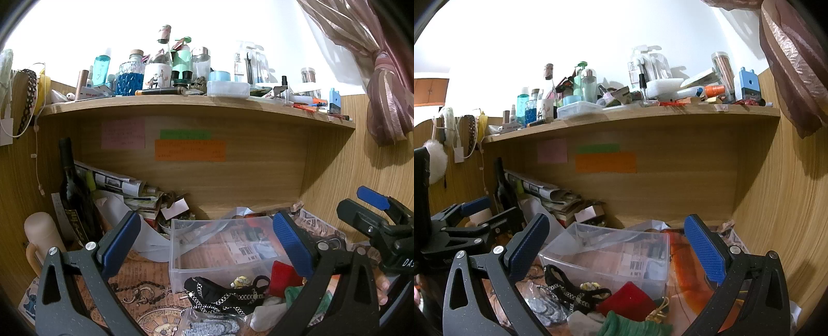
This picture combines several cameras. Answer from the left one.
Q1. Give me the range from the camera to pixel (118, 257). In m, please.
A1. ~0.067 m

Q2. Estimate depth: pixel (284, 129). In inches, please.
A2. ~18.7 in

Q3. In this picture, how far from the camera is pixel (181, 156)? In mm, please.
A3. ~455 mm

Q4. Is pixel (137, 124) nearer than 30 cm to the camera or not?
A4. No

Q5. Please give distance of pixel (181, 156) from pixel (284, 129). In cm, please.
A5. ~34.2 cm

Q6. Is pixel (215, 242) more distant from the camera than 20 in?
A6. No

